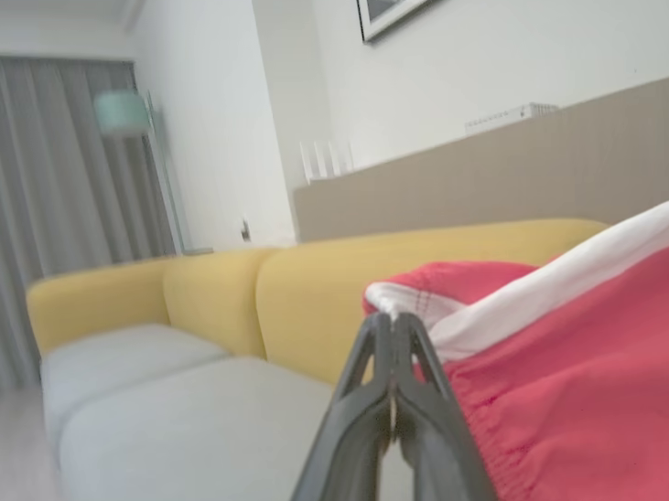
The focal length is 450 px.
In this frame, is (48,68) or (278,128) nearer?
(278,128)

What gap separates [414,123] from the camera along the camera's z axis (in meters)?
1.608

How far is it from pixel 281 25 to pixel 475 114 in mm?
952

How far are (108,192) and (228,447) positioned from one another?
299.5cm

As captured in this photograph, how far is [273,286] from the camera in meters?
1.428

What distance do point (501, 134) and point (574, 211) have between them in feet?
0.820

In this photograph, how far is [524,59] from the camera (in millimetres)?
1220

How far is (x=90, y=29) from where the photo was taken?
331.5 cm

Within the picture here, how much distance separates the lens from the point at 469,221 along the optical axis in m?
1.106

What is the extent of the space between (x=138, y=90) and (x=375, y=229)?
109.01 inches

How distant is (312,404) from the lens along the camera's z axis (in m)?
0.958

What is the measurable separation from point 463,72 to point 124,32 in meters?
2.920

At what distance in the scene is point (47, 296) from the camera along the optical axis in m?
2.359

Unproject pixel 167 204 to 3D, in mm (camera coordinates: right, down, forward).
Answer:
(-1188, -326, 3434)

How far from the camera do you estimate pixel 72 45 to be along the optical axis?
3258 millimetres

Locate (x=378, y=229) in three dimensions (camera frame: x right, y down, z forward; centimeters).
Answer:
(14.1, -6.8, 142.7)

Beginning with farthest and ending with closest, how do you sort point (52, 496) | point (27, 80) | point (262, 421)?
point (27, 80) → point (52, 496) → point (262, 421)

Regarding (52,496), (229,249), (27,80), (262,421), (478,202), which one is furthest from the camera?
(27,80)

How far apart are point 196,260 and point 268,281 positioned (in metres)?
0.829

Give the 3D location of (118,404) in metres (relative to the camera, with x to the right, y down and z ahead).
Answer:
(-0.549, 0.396, 1.176)

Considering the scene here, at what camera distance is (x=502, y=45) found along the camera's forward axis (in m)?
1.271

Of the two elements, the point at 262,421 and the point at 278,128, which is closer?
the point at 262,421
